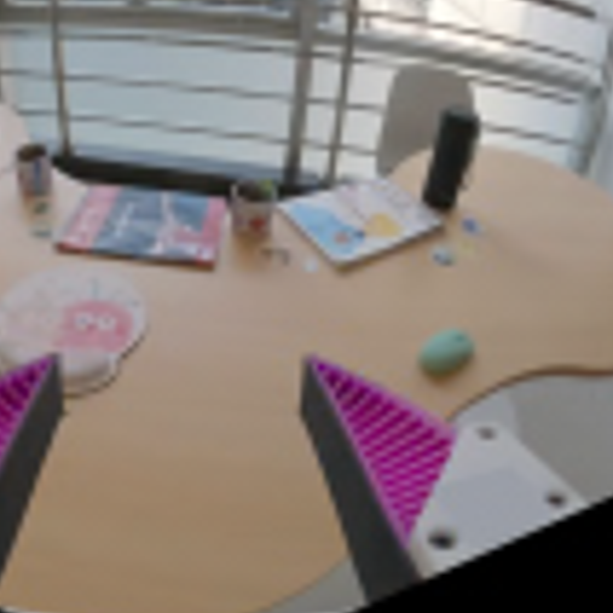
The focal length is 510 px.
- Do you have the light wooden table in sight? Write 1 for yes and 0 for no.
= 1
